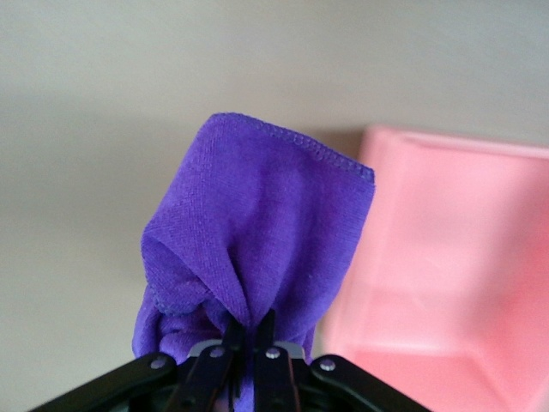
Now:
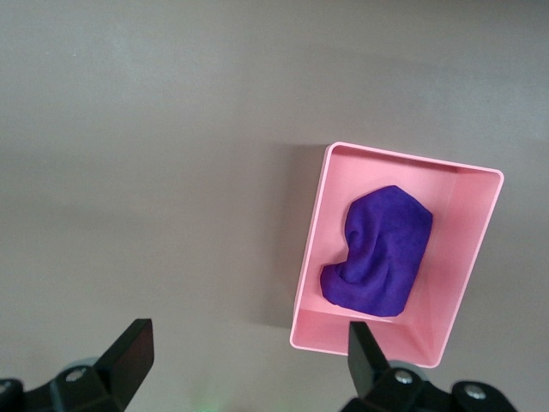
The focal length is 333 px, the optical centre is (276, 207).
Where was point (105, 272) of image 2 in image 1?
[67, 324]
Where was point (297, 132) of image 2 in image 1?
[328, 115]
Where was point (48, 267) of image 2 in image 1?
out of view
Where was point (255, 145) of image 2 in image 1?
hidden
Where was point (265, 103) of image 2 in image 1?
[276, 70]
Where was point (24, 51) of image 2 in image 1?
out of view
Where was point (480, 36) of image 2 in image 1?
out of view
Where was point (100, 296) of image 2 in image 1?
[67, 352]
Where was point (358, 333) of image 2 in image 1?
on the gripper
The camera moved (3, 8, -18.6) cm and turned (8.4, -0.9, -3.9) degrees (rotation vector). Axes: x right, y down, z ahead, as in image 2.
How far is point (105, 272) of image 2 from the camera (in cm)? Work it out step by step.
Match in image 1: (67, 324)
Lens distortion: small
Without the rotation = (67, 324) rotated by (-8.4, 0.9, 3.9) degrees = (52, 365)
Disparity in y = 365 - 272 = 93 px
Pixels from centre = 365 - 207 = 158 px
Depth = (focal length * move down - pixels from centre * move ahead) / disparity = (333 * 8 - 158 * (-18.6)) / 93 = (2664 - (-2938.8)) / 93 = 5602.8 / 93 = 60.2 cm
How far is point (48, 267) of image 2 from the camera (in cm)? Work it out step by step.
Match in image 1: out of view, so can't triangulate
Depth ~ 60.1 cm
